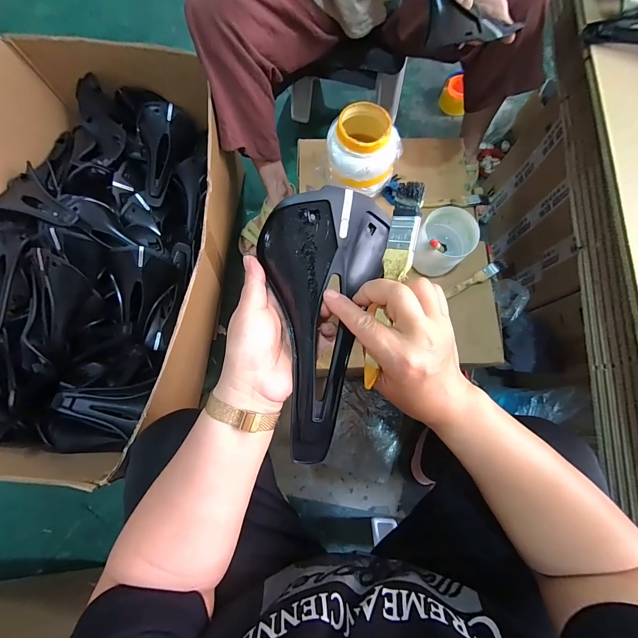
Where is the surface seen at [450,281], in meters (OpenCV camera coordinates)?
(0.253, -0.071, 0.594)

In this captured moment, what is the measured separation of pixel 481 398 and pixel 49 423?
0.728 meters

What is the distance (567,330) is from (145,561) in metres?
0.775

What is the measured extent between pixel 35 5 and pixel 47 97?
0.689 meters

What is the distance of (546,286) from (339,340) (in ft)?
2.102

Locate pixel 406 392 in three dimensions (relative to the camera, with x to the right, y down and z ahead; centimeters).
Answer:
(6.9, 5.8, 24.0)

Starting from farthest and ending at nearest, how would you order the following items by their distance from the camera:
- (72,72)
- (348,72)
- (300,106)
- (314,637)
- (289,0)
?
(300,106) → (348,72) → (72,72) → (289,0) → (314,637)

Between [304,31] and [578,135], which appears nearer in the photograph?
[578,135]

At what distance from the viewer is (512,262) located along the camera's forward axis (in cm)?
78.5

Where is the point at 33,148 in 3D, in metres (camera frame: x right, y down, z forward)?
(-0.628, -0.375, 0.697)

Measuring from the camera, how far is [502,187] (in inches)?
31.90

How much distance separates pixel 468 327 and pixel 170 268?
0.627 m

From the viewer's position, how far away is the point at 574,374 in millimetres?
602

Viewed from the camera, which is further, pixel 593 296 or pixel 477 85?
pixel 477 85

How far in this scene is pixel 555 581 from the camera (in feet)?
0.834

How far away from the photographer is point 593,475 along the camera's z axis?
322mm

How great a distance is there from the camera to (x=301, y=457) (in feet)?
0.902

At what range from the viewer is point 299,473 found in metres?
0.738

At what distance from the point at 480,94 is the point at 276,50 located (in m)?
0.435

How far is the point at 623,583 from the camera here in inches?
8.49

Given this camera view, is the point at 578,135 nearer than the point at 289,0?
Yes

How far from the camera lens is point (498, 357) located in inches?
22.23

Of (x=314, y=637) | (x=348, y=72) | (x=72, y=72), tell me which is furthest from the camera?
(x=348, y=72)
